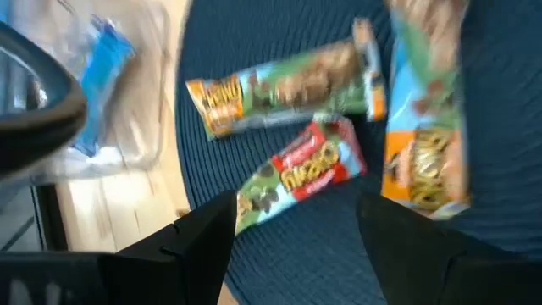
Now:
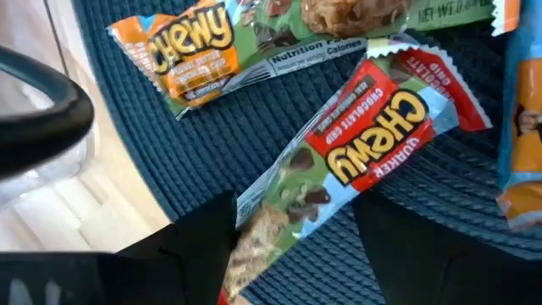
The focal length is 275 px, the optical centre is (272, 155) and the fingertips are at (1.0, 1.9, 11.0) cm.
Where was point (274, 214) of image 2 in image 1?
[244, 201]
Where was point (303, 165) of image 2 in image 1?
[266, 175]
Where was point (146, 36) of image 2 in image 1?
[204, 92]
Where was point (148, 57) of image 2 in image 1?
[201, 102]
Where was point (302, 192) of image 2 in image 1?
[263, 191]
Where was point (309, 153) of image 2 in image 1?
[272, 169]
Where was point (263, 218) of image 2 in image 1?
[238, 204]
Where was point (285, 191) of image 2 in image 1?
[253, 188]
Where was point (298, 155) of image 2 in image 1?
[265, 168]
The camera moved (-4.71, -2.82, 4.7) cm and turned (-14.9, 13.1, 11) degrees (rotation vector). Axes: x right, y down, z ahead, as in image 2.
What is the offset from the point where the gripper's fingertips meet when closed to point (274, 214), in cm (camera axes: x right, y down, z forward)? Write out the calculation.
In image 1: (244, 201)
Lens distortion: small
Without the rotation = (244, 201) rotated by (14.9, -13.1, -11) degrees = (181, 140)
Shift in x = 181 - 274 = -93 px
Pixels from centre = 181 - 272 = -91 px
Depth = (focal length * move right - pixels from centre * move ahead) / shift = (275 * (-4.71) - (-91) * 4.7) / (-93) = (-1295.25 - (-427.7)) / (-93) = -867.55 / (-93) = 9.3 cm
Right of the camera = (x - centre x) * depth / focal length = (274 - 272) * 9.3 / 275 = 0.1 cm
Down from the camera = (y - centre y) * depth / focal length = (214 - 155) * 9.3 / 275 = 2.0 cm
Offset = (right, down, depth) - fingertips = (0.1, 2.0, 9.3) - (1.0, 1.9, 11.0) = (-0.9, 0.1, -1.7) cm
If I closed now, would that point be between the fingertips? yes
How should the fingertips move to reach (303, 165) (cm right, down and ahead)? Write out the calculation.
In image 1: (266, 175)
Lens distortion: small
Without the rotation = (266, 175) rotated by (14.9, -13.1, -11) degrees = (198, 110)
Shift in x = 198 - 303 = -105 px
Pixels from centre = 198 - 272 = -74 px
Depth = (focal length * move right - pixels from centre * move ahead) / shift = (275 * (-4.71) - (-74) * 4.7) / (-105) = (-1295.25 - (-347.8)) / (-105) = -947.45 / (-105) = 9.0 cm
Right of the camera = (x - centre x) * depth / focal length = (303 - 272) * 9.0 / 275 = 1.0 cm
Down from the camera = (y - centre y) * depth / focal length = (165 - 155) * 9.0 / 275 = 0.3 cm
Offset = (right, down, depth) - fingertips = (1.0, 0.3, 9.0) - (1.0, 1.9, 11.0) = (0.0, -1.6, -2.0) cm
If I closed now, would that point be between the fingertips? no
